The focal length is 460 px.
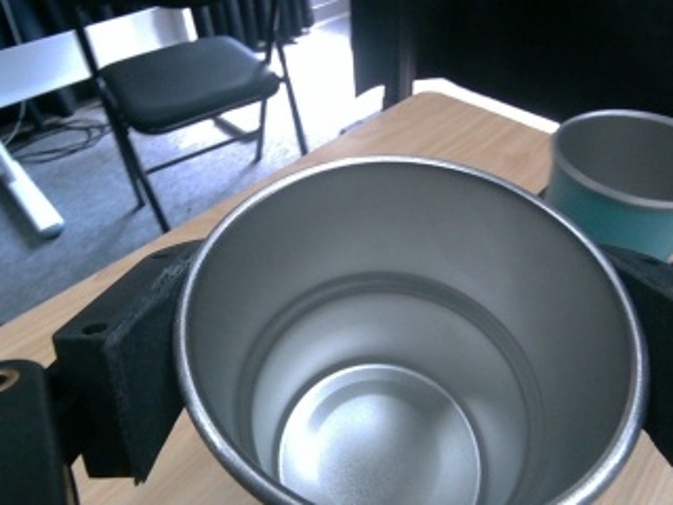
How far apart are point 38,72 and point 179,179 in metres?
0.625

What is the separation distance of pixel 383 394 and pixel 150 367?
68 mm

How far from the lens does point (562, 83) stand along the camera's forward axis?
1177 mm

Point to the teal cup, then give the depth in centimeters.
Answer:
(638, 184), 26.1 centimeters

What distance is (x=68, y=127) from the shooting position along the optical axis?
6.220 ft

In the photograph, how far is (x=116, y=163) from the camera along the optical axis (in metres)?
1.683

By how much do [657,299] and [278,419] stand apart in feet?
0.273

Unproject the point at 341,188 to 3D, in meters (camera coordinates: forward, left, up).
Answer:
(0.091, -0.001, 0.013)

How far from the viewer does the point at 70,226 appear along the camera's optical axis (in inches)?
57.02

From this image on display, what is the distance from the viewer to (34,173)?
1.673 metres

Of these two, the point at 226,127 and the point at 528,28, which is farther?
the point at 226,127

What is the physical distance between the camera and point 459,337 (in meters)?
0.111

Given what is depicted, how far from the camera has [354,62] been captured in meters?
1.483

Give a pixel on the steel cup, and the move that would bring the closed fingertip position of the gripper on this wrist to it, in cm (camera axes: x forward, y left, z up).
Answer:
(402, 348), offset (0.9, -0.4, -1.8)

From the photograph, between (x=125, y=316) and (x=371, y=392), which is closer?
(x=125, y=316)

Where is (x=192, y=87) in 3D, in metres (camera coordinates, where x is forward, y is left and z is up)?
(1.053, 0.328, 0.377)

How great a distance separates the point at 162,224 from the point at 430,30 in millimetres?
942

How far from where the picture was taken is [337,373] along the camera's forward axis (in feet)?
0.408

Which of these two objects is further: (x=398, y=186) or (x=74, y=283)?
(x=74, y=283)
